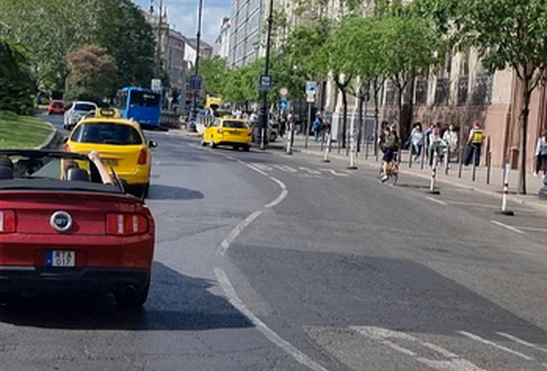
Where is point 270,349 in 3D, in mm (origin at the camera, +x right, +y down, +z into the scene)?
(-23, 1246, 7955)

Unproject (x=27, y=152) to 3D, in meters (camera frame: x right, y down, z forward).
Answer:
(-2.41, -0.32, 10.32)

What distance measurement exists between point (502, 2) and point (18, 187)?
18769 mm

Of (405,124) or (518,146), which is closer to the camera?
(518,146)

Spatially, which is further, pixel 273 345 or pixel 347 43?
pixel 347 43

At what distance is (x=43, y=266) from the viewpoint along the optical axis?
830 centimetres

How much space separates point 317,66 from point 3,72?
96.6 feet

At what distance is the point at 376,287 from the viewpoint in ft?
37.4

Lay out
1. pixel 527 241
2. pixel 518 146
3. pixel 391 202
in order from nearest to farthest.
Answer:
pixel 527 241 → pixel 391 202 → pixel 518 146

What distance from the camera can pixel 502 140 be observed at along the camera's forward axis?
140 feet

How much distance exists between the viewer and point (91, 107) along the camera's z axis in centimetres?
6389

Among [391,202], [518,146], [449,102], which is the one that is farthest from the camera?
[449,102]

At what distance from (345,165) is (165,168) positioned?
1241 centimetres

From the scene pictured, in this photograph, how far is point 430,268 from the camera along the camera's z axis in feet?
43.5

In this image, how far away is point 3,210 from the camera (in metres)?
8.36

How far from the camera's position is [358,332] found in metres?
8.83

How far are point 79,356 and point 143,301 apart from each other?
5.47 ft

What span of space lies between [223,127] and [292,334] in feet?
138

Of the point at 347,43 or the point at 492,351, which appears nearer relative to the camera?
the point at 492,351

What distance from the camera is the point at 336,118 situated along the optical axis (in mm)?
70636

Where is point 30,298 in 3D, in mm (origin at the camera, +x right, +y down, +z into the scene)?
(-2193, 1019, 9514)

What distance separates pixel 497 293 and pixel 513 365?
3.74 m

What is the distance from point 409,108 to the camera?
188 ft
